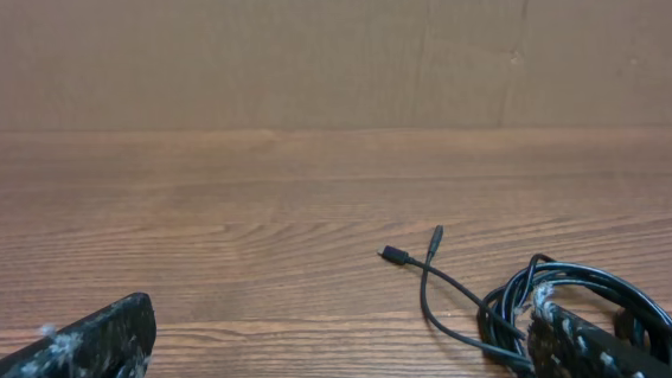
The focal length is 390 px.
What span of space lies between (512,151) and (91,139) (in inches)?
24.42

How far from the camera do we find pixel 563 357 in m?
0.080

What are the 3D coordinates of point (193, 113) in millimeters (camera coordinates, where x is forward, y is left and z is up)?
(592, 217, 116)

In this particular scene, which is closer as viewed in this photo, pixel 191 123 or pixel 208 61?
pixel 208 61

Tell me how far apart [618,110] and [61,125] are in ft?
2.929

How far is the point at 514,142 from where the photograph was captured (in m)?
0.573

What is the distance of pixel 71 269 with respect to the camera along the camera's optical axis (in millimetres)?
346

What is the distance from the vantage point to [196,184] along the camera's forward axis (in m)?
0.468

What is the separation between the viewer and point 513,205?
0.430m

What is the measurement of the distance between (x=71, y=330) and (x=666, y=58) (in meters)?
0.797

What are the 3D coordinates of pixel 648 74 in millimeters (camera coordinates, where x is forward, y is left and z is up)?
(591, -501, 184)

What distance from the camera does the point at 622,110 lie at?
0.623m

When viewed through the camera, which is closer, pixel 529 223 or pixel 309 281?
pixel 309 281

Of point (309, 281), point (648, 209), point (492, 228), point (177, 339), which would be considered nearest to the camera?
point (177, 339)

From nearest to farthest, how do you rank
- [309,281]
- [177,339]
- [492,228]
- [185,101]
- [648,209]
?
1. [177,339]
2. [309,281]
3. [492,228]
4. [648,209]
5. [185,101]

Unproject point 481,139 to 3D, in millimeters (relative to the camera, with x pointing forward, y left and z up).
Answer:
(582, -224, 77)

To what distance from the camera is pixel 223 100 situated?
583mm

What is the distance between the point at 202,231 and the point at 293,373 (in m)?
0.186

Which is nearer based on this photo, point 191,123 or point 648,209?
point 648,209

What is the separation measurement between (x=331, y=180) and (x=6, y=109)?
1.649ft

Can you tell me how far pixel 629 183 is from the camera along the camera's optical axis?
47.1cm

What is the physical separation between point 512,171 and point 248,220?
1.119 ft

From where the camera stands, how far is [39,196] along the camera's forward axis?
1.471ft
